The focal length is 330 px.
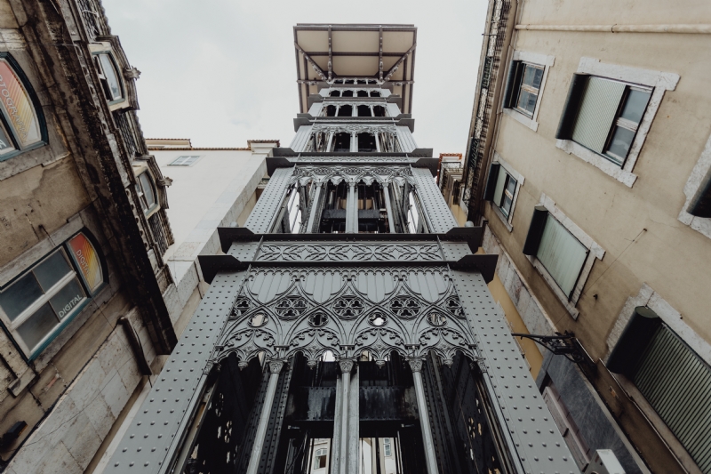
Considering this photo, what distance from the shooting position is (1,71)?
5.63 meters

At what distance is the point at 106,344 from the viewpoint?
8031mm

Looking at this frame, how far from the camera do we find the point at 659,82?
5.54 meters

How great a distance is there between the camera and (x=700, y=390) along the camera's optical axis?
474cm

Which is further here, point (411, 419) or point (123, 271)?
point (123, 271)

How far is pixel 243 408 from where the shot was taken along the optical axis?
20.5 ft

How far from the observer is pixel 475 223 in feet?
45.3

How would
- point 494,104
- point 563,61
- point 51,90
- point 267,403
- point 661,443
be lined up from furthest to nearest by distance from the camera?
point 494,104
point 563,61
point 51,90
point 661,443
point 267,403

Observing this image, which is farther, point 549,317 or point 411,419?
point 549,317

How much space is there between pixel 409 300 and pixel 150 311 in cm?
800

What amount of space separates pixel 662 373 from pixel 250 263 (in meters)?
7.47

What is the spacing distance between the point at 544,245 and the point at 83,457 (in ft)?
40.4

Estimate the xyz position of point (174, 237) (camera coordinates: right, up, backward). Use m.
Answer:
(-7.65, -0.04, -13.80)

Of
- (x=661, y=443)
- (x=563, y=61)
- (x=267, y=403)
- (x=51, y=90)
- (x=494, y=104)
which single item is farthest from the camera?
(x=494, y=104)

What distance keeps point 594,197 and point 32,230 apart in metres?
11.6

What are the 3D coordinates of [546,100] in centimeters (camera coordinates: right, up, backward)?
(536, 382, -918)

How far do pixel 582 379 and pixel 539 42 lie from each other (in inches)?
359

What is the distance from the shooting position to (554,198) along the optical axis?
858 centimetres

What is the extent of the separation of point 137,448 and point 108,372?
18.2 feet

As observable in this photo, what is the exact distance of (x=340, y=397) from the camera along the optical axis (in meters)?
4.68

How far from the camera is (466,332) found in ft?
17.6

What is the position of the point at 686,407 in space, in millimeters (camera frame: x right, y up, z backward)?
(5000, -2577, -4930)

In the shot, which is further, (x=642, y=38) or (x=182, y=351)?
(x=642, y=38)
